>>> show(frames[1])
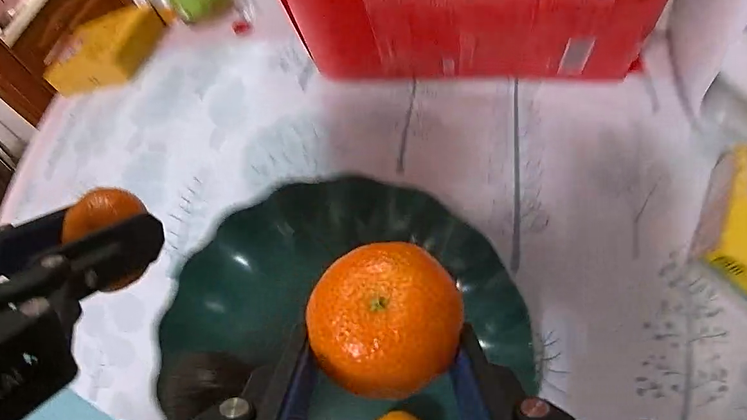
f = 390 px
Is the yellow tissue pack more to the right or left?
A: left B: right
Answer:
A
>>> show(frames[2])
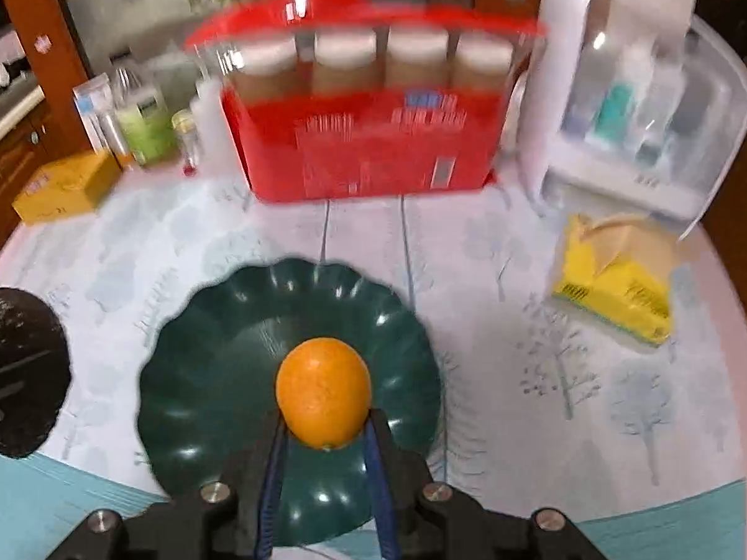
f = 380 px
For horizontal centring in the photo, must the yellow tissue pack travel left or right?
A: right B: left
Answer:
B
